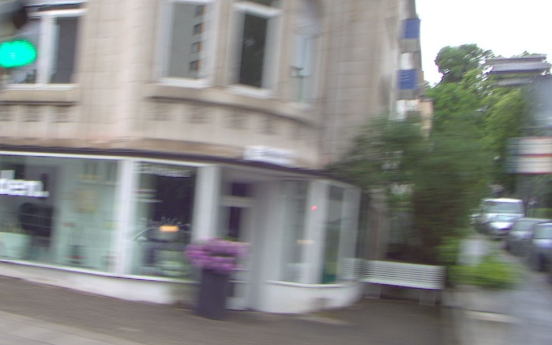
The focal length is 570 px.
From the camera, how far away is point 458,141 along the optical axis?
12.1 metres

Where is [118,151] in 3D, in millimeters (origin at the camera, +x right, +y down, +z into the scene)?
(-2726, -363, 9677)

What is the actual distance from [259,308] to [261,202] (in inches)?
73.5

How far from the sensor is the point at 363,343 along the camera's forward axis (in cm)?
817

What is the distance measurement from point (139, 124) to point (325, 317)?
181 inches

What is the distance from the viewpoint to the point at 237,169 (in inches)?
362

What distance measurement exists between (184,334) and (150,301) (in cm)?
173

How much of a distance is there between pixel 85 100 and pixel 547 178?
7583 millimetres

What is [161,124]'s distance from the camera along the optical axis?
31.8 ft

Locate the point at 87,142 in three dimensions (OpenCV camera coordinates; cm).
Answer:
(-352, -56, 1037)

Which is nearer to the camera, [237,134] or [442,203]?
[237,134]

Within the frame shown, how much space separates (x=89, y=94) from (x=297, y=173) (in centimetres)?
417

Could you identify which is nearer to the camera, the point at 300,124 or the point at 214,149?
the point at 214,149

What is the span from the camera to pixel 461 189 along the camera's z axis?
42.8ft

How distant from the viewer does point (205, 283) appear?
8180 mm

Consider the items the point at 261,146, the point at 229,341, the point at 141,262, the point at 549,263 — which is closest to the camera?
the point at 229,341

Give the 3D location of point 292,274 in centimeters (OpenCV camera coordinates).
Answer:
(30, 181, 1058)

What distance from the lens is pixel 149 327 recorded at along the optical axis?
7146 mm

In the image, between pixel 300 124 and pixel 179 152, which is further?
pixel 300 124

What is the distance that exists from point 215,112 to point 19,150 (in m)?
4.07

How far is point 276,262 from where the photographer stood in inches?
401

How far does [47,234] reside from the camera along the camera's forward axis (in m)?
13.2

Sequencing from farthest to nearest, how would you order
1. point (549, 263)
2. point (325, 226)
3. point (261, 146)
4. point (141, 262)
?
point (549, 263), point (325, 226), point (261, 146), point (141, 262)
